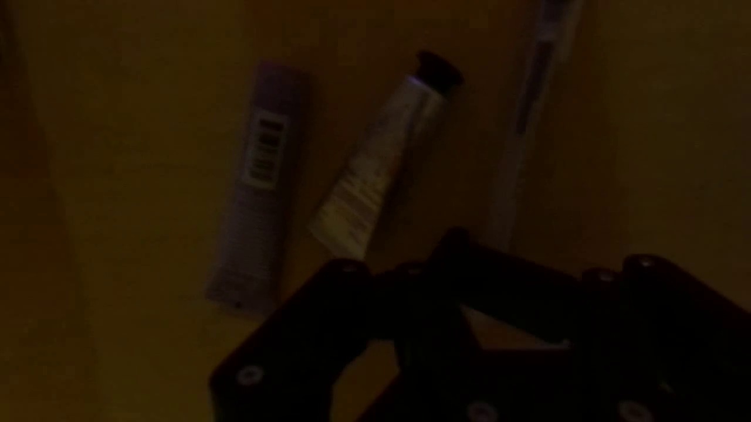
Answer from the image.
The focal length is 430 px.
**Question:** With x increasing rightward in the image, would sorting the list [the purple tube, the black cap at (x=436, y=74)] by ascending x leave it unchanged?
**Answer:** yes

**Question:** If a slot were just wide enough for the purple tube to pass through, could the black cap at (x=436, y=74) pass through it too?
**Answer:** yes

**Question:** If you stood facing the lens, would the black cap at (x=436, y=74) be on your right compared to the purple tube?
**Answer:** no

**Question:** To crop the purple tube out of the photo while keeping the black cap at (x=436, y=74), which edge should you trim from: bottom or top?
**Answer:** bottom

